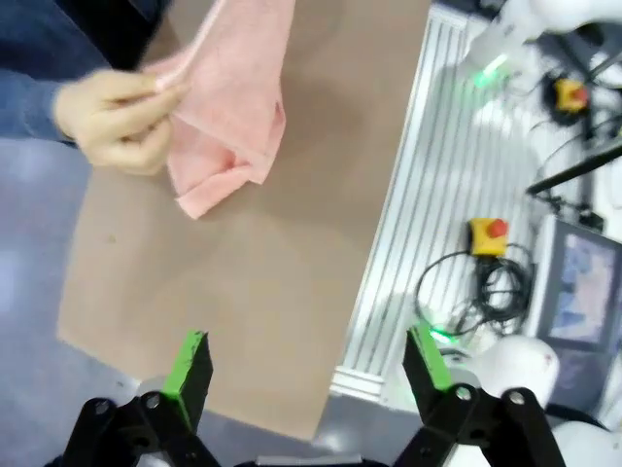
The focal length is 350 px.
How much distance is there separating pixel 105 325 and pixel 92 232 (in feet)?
0.64

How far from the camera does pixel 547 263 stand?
0.70 m

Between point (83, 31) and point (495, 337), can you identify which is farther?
point (495, 337)

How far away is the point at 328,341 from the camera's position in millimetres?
617

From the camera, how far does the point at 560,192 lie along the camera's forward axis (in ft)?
2.50

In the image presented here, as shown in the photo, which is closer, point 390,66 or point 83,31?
point 83,31

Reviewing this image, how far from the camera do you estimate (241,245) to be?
0.63 metres

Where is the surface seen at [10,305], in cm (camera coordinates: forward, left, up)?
(152.5, 178.6, -40.1)

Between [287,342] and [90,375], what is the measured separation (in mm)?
1492

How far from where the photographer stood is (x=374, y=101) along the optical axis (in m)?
0.65

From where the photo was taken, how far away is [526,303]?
2.406 ft

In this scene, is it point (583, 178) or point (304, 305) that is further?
point (583, 178)

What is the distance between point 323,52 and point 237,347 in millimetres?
608

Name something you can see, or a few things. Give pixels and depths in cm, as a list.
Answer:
- ribbed silvery metal strip (409, 194): 77.5 cm
- table (243, 282): 62.8 cm

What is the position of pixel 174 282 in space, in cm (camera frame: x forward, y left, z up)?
(62.9, 25.6, -8.3)

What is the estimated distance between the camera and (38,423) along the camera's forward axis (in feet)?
4.84

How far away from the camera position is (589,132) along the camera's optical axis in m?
0.75

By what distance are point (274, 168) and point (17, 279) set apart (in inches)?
74.80
